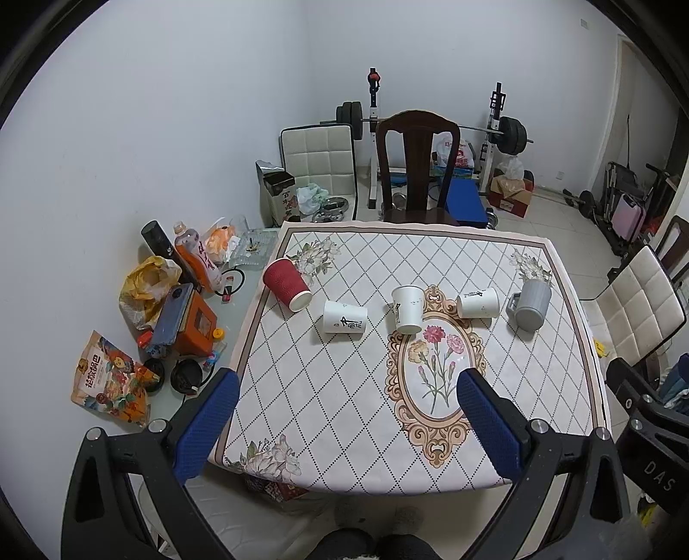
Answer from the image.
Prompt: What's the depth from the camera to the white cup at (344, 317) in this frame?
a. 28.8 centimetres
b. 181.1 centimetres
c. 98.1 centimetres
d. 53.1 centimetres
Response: d. 53.1 centimetres

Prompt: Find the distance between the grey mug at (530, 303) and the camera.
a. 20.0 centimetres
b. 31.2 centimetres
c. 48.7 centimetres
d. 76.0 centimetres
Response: c. 48.7 centimetres

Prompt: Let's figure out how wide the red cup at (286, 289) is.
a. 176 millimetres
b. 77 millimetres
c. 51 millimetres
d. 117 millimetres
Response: b. 77 millimetres

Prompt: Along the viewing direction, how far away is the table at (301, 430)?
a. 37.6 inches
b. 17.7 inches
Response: b. 17.7 inches

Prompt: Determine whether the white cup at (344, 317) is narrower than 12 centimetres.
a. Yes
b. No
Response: a. Yes

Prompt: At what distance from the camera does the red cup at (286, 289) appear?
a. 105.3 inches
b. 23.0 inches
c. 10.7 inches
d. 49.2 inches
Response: b. 23.0 inches

